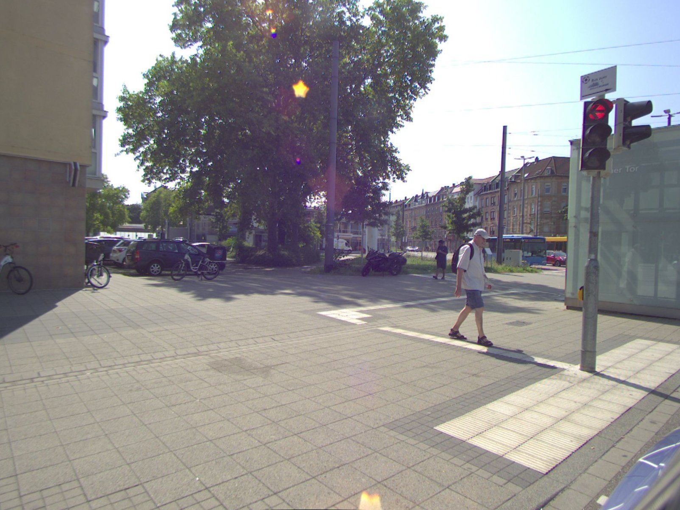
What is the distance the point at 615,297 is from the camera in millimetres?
10606

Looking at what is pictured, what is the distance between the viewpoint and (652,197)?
33.1ft

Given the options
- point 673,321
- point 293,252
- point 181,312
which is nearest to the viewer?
point 181,312

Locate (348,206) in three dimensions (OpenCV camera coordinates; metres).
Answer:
(0.42, -2.38, 21.78)

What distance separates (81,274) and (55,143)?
11.0 ft

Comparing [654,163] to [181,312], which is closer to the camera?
[181,312]

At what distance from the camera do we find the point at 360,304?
33.5 feet

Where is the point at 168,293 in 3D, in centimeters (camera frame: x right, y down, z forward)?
(-447, 95, 1075)

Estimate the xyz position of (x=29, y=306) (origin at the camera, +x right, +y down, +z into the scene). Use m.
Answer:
(-6.28, 1.01, 8.15)

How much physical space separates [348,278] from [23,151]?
1089 cm

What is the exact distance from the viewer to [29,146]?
33.2 feet

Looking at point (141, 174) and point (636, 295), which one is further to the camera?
point (141, 174)

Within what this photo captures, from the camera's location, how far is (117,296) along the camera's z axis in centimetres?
978

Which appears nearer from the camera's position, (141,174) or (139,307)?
(139,307)

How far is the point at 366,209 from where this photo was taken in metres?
21.3

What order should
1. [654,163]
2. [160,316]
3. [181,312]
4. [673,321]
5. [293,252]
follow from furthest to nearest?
[293,252] → [654,163] → [673,321] → [181,312] → [160,316]

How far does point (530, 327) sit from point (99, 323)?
7833 millimetres

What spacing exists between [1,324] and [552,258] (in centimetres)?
4738

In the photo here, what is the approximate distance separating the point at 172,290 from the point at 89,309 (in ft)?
10.3

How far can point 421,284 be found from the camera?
15131 mm

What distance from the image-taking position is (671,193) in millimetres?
9841

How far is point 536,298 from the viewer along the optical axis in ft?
43.6

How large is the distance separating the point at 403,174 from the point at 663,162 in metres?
25.5
